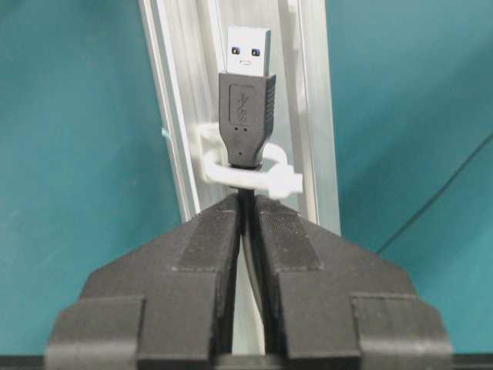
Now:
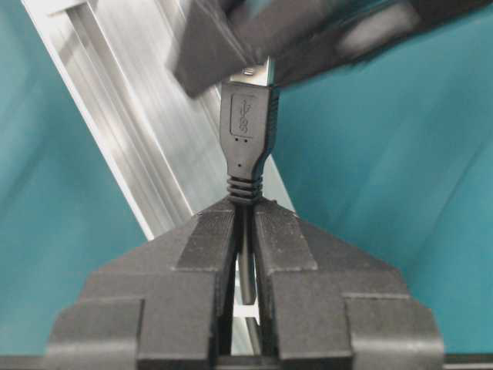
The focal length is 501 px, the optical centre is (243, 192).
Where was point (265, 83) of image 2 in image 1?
moved
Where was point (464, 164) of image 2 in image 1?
[488, 134]
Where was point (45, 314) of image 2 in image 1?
[19, 161]
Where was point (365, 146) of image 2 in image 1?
[404, 81]
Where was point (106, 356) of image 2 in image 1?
on the gripper
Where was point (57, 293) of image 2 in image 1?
[40, 141]
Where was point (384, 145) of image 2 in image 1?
[421, 87]
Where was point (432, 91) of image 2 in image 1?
[483, 46]
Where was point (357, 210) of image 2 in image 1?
[376, 149]
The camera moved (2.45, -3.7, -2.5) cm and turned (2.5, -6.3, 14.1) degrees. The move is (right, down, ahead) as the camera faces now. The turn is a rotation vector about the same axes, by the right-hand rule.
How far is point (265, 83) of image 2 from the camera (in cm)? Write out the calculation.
Same point in image 1: it moved, so can't triangulate
Depth by eye ≈ 13.9 cm
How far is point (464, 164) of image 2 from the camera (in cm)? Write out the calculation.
Same point in image 1: (488, 134)
Lens distortion: small
With the camera's turn undone = (488, 134) rotated by (-2.5, 6.3, -14.1) degrees = (537, 85)
Shift in y = 85 - 164 = -79 px
Pixels from centre = 85 - 192 = -107 px
Depth = (focal length × move down - pixels from centre × move ahead) / shift = (501 × (-3.7) - (-107) × (-2.5)) / (-79) = (-1853.7 - 267.5) / (-79) = -2121.2 / (-79) = 26.9 cm
